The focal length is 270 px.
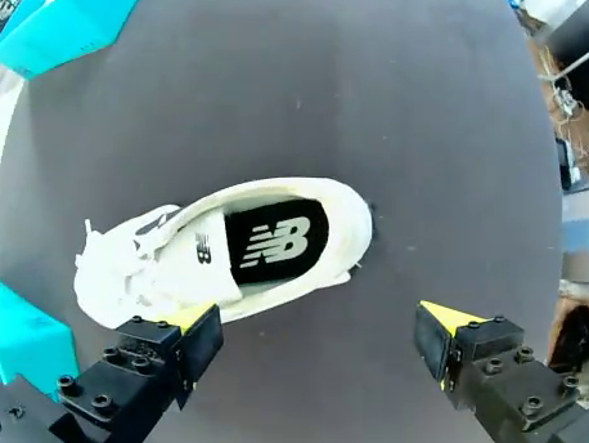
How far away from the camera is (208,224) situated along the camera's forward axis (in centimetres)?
16.4

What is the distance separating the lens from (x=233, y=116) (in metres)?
0.26

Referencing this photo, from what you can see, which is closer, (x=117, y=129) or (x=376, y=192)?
(x=376, y=192)

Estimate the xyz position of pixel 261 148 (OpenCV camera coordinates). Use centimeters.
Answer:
(-3.2, -6.9, 25.2)

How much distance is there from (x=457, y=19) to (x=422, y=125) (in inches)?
7.90

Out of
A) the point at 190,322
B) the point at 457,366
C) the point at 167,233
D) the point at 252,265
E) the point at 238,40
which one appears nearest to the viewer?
the point at 457,366

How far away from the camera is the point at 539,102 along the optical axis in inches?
9.15

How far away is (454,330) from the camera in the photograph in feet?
0.23

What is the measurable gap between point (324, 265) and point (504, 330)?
0.10m

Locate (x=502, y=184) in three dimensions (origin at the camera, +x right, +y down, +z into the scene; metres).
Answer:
(0.227, -0.037, 0.233)

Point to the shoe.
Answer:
[230, 250]

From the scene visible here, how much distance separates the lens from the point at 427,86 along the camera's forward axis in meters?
0.24

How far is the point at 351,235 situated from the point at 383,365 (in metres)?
0.17

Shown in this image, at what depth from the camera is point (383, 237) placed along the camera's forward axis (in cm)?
24.0

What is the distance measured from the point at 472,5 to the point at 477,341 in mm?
461

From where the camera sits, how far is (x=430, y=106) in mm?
244

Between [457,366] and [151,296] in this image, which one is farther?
[151,296]

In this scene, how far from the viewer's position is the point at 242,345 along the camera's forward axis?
0.796 feet
